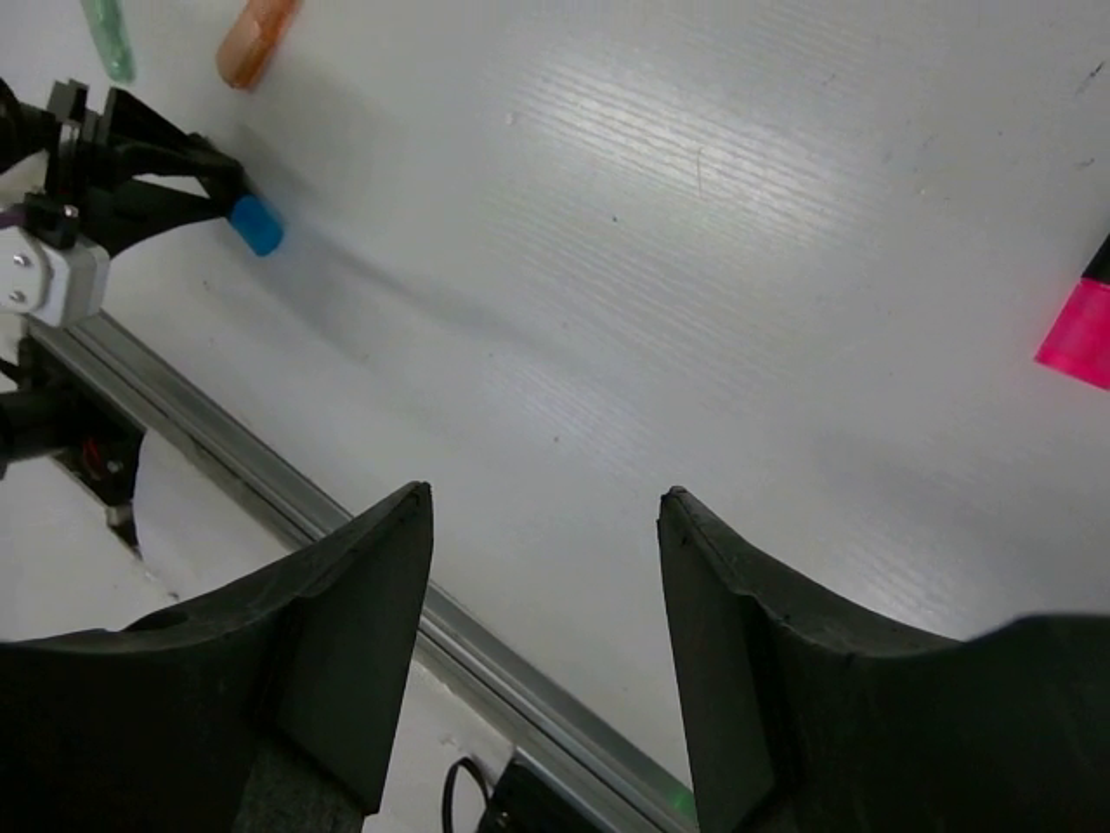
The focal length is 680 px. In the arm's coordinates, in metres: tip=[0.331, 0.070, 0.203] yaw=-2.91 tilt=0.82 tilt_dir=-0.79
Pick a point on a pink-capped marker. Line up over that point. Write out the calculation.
Pink-capped marker: at (1077, 346)
Going straight down, the gripper lands at: (763, 385)
Gap right in the image ≈ 0.114 m
Gap up in the image ≈ 0.025 m
Image right, in the arm's axes = (cos(yaw), sin(yaw)) = (cos(-2.91), sin(-2.91)) = (-0.973, -0.230)
Image up, in the arm's axes = (-sin(yaw), cos(yaw)) = (0.230, -0.973)
Move = gap right × image right + gap up × image up = 0.114 × (-0.973, -0.230) + 0.025 × (0.230, -0.973) = (-0.105, -0.051) m
New position = tip + move = (0.331, 0.070) + (-0.105, -0.051) = (0.226, 0.019) m
Distance to move = √((-0.105)² + (-0.051)²) = 0.117 m
Lined up before the move (within 0.02 m)? 0.117 ≥ 0.02, so no
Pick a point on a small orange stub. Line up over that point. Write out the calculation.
Small orange stub: at (245, 52)
Going straight down, the gripper lands at: (763, 385)
Gap right in the image ≈ -0.324 m
Gap up in the image ≈ 0.186 m
Image right, in the arm's axes = (cos(yaw), sin(yaw)) = (cos(-2.91), sin(-2.91)) = (-0.973, -0.230)
Image up, in the arm's axes = (-sin(yaw), cos(yaw)) = (0.230, -0.973)
Move = gap right × image right + gap up × image up = -0.324 × (-0.973, -0.230) + 0.186 × (0.230, -0.973) = (0.358, -0.106) m
New position = tip + move = (0.331, 0.070) + (0.358, -0.106) = (0.689, -0.036) m
Distance to move = √(0.358² + (-0.106)²) = 0.373 m
Lined up before the move (within 0.02 m)? 0.373 ≥ 0.02, so no
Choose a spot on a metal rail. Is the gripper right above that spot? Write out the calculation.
Metal rail: at (573, 747)
Going straight down, the gripper lands at: (763, 385)
Gap right in the image ≈ -0.102 m
Gap up in the image ≈ -0.230 m
Image right, in the arm's axes = (cos(yaw), sin(yaw)) = (cos(-2.91), sin(-2.91)) = (-0.973, -0.230)
Image up, in the arm's axes = (-sin(yaw), cos(yaw)) = (0.230, -0.973)
Move = gap right × image right + gap up × image up = -0.102 × (-0.973, -0.230) + (-0.230) × (0.230, -0.973) = (0.046, 0.247) m
New position = tip + move = (0.331, 0.070) + (0.046, 0.247) = (0.377, 0.317) m
Distance to move = √(0.046² + 0.247²) = 0.251 m
Lined up (within 0.02 m)? 0.251 ≥ 0.02, so no
